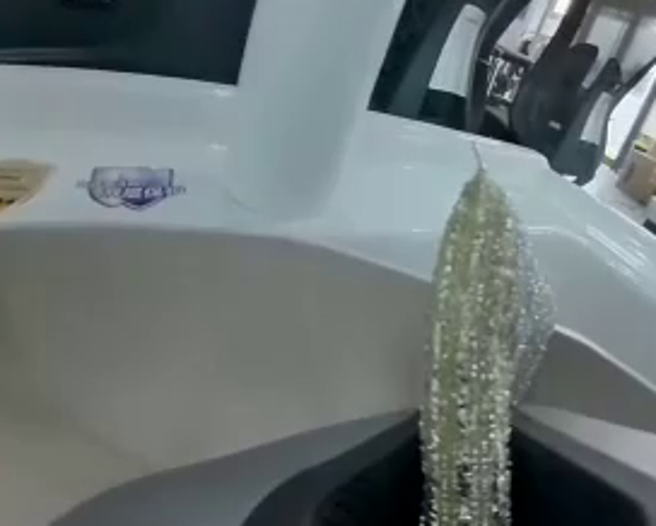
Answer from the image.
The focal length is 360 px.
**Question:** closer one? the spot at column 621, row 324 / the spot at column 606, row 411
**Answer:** The spot at column 606, row 411

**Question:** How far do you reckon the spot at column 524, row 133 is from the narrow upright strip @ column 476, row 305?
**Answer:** ~0.955 meters

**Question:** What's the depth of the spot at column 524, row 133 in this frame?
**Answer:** ~0.824 meters

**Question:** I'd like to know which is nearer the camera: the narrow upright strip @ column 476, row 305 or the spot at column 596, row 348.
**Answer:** The narrow upright strip @ column 476, row 305

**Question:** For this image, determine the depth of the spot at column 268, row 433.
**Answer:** ~0.148 meters

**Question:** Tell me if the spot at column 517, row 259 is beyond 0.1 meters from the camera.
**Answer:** No

